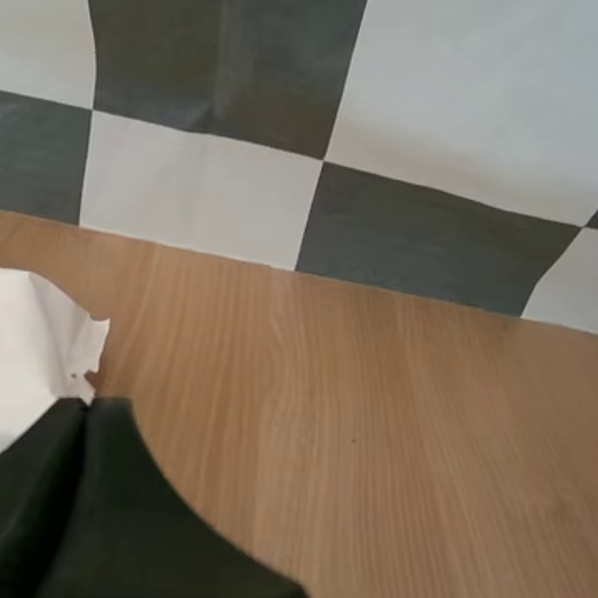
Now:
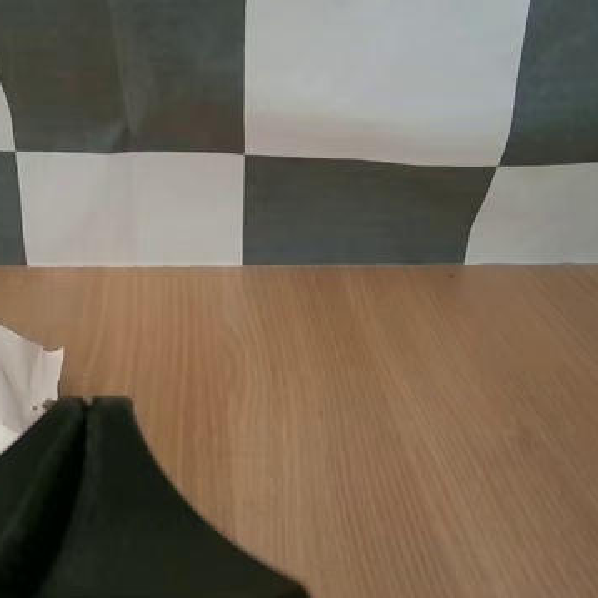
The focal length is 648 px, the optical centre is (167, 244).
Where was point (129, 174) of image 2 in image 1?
[202, 156]
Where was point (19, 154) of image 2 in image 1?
[95, 113]
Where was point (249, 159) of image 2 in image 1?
[326, 166]
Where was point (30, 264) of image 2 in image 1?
[82, 225]
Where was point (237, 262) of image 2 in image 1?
[290, 267]
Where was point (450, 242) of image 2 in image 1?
[512, 292]
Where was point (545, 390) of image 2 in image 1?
[588, 467]
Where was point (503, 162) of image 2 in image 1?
[590, 224]
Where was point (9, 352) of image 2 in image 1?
[59, 314]
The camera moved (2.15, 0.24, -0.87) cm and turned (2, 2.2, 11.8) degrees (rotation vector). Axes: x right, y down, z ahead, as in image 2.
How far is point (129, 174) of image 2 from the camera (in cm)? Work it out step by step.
Match in image 1: (202, 156)
Lens distortion: small
With the camera's turn undone = (202, 156) rotated by (-2, -2.2, -11.8) degrees = (161, 176)
Shift in x = 161 - 129 = 32 px
Pixels from centre = 161 - 167 = -6 px
Depth = (focal length · move right - pixels from centre · move ahead) / shift = (648 · 2.15 - (-6) · (-0.87)) / 32 = (1393.2 - 5.22) / 32 = 1387.98 / 32 = 43.4 cm
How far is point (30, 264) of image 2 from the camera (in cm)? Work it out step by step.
Match in image 1: (82, 225)
Lens distortion: small
With the camera's turn undone = (82, 225) rotated by (-2, -2.2, -11.8) degrees = (57, 268)
Shift in x = 57 - 30 = 27 px
Pixels from centre = 57 - 167 = -110 px
Depth = (focal length · move right - pixels from centre · move ahead) / shift = (648 · 2.15 - (-110) · (-0.87)) / 27 = (1393.2 - 95.7) / 27 = 1297.5 / 27 = 48.1 cm
